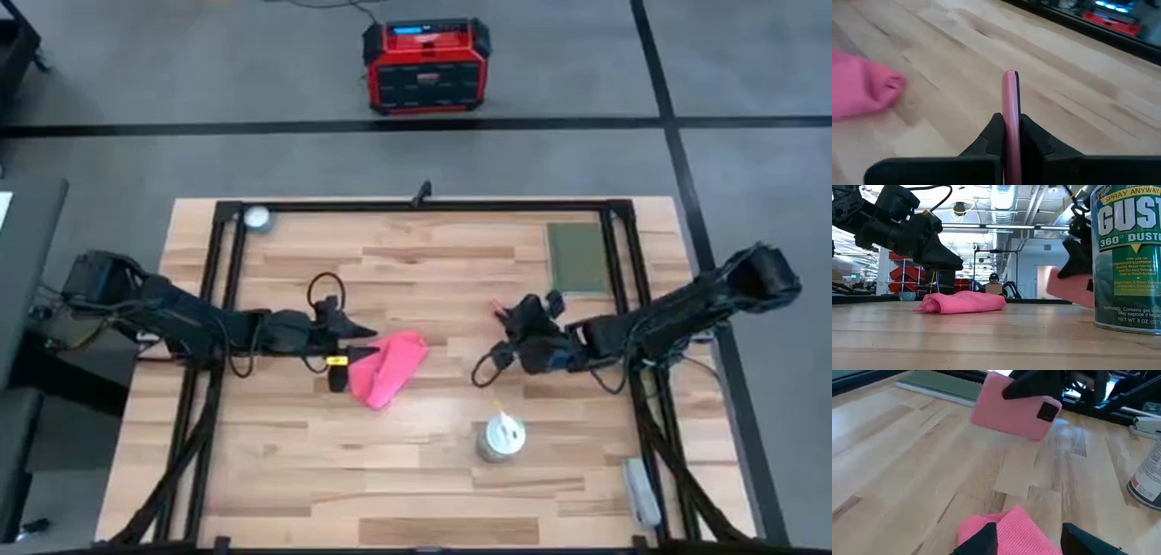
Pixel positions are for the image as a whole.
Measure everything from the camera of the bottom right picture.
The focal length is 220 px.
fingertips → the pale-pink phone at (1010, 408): 24.4 centimeters
